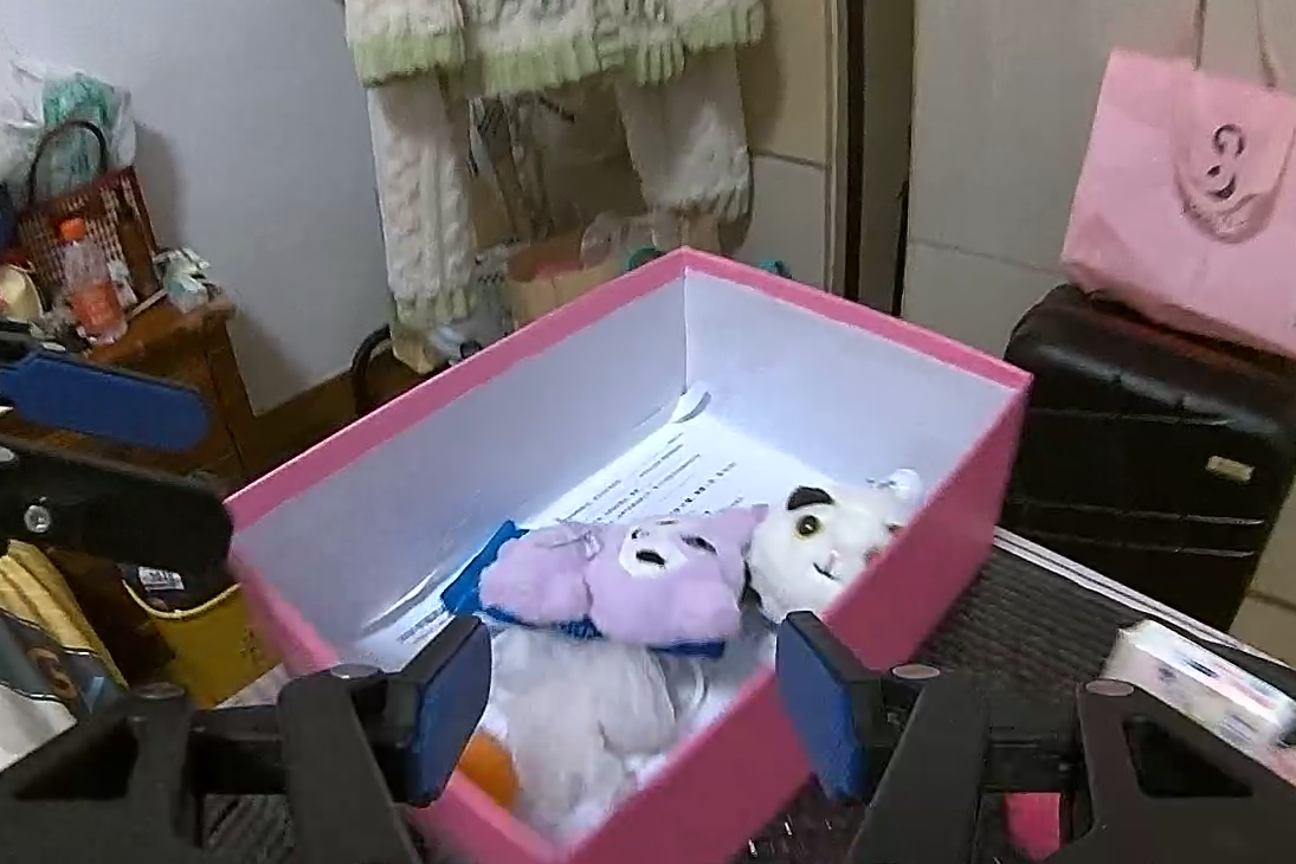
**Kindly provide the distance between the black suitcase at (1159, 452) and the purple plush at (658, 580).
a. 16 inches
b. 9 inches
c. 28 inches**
c.

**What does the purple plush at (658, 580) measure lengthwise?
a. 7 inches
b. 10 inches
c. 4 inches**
c.

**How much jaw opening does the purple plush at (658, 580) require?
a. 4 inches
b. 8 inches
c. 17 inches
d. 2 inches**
d.

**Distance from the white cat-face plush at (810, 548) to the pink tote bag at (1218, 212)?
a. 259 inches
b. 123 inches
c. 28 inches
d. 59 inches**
c.

